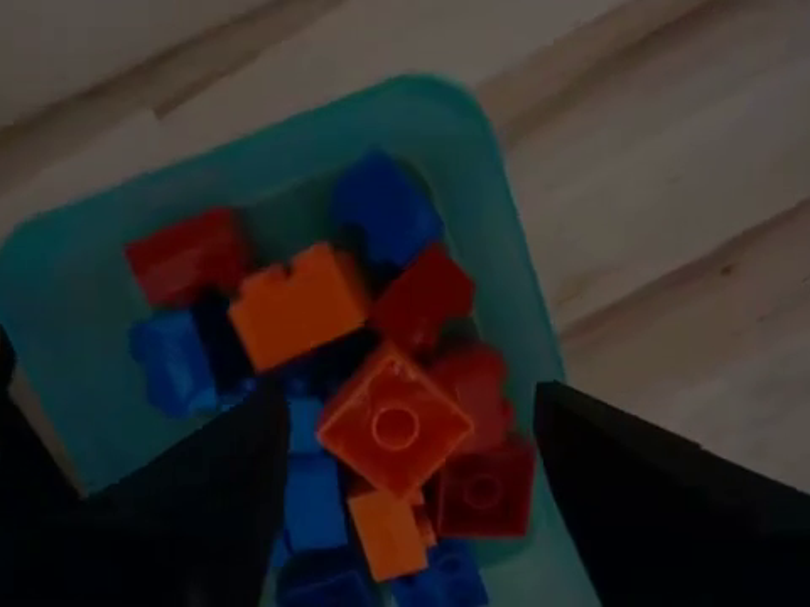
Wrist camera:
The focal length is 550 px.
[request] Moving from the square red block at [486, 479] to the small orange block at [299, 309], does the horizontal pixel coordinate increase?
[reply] no
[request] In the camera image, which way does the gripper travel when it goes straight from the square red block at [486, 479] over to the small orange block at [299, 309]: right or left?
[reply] left
